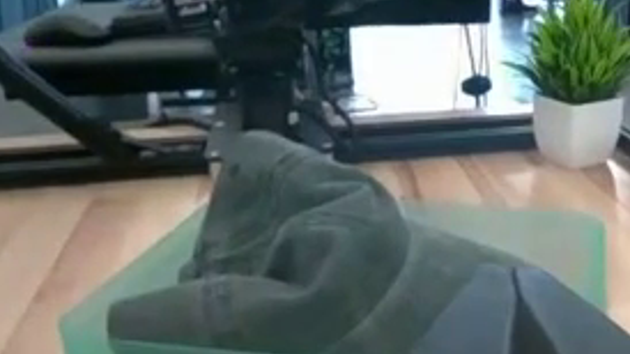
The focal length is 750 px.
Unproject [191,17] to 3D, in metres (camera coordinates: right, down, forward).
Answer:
(-0.086, -0.117, 0.567)

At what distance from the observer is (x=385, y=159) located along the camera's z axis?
2.573 feet

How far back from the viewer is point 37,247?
63.0cm

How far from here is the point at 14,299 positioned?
0.55 metres

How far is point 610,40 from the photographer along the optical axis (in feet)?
2.21

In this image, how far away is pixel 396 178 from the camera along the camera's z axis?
2.380ft

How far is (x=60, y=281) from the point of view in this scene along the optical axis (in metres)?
0.57

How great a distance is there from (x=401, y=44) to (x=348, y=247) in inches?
35.93

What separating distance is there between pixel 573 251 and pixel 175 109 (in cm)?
62.3

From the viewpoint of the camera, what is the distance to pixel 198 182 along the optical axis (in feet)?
2.47

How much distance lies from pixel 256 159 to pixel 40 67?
0.75 metres

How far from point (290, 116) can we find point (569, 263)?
39.4 centimetres

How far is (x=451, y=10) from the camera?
1135 millimetres

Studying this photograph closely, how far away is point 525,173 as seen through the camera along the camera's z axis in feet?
2.35

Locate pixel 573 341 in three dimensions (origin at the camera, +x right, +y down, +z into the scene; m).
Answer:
(0.028, 0.018, 0.076)

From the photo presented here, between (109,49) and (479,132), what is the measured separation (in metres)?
0.57

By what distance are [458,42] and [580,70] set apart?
1.927 ft

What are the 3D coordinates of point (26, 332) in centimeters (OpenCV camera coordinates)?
(-17.7, 9.7, 50.5)
